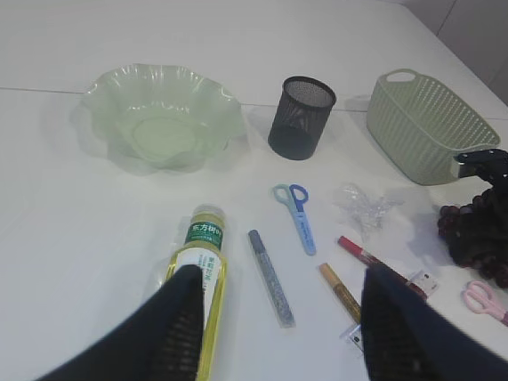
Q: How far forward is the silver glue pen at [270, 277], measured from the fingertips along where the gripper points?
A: About 33.2 cm, forward only.
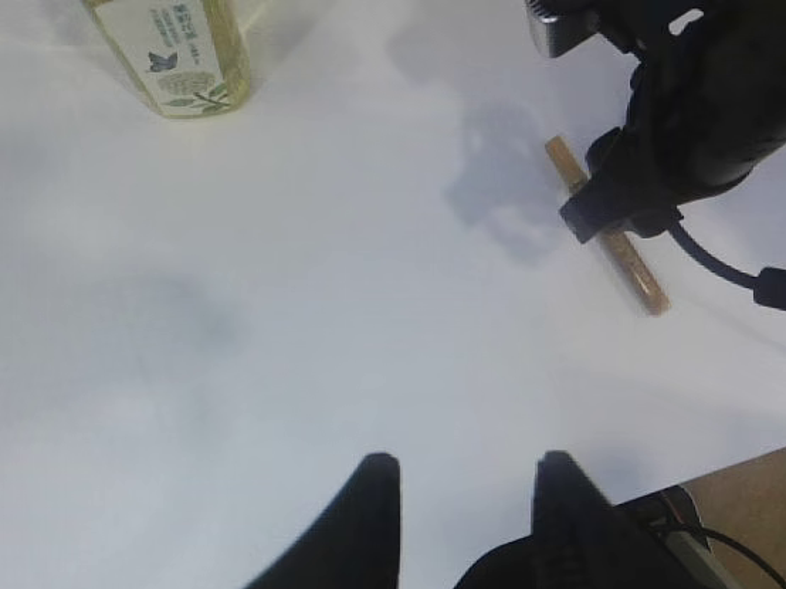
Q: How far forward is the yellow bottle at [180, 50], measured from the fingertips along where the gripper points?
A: About 25.9 cm, forward only.
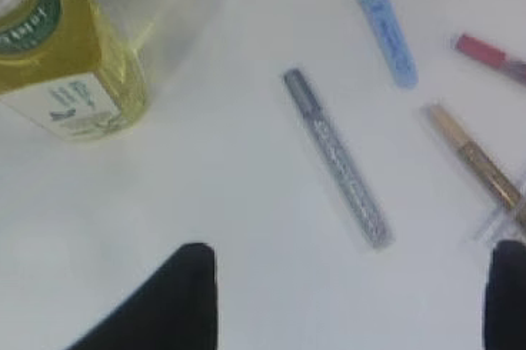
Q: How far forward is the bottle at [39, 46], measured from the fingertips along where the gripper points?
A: About 19.6 cm, forward only.
